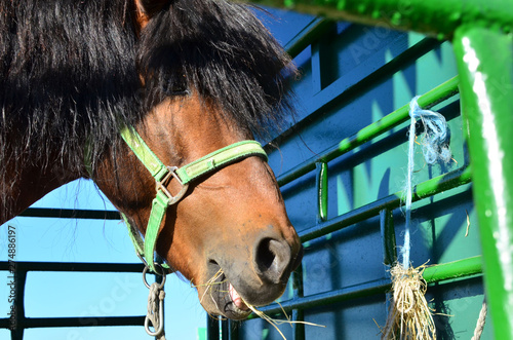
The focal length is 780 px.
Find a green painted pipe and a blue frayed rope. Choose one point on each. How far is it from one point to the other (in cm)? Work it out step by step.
Green painted pipe: at (378, 287), depth ~ 180.9 cm
Blue frayed rope: at (430, 155), depth ~ 180.3 cm
Gap in the image plane ~ 32.9 cm
Depth gap = 180.9 - 180.3 = 0.6 cm
Total distance = sqrt(gap in the image plane**2 + depth gap**2) = sqrt(32.9**2 + 0.6**2) = 32.9 cm
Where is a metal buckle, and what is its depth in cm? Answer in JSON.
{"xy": [166, 191], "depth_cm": 164.2}
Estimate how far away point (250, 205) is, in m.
1.56
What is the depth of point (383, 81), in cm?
207.2
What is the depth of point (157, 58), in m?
1.65
